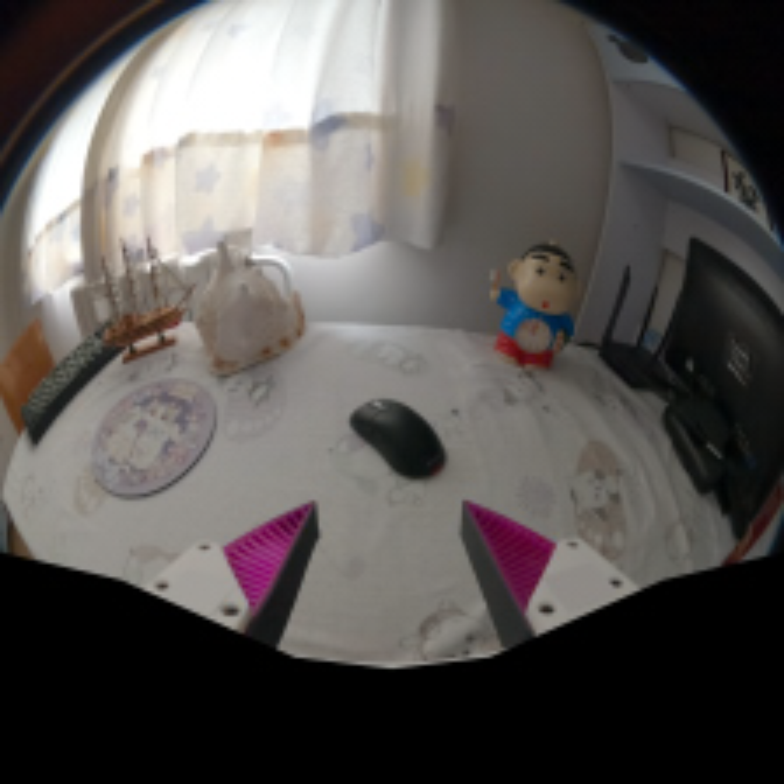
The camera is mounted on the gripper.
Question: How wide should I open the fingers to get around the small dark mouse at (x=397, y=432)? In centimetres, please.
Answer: 5.9 centimetres

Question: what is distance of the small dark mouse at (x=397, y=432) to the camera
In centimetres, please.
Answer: 33.6 centimetres

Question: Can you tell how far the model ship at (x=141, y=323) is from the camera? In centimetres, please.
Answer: 40.6 centimetres

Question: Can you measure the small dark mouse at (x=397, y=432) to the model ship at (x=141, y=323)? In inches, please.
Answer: 19.7 inches

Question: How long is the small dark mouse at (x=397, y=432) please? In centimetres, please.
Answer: 11.2 centimetres

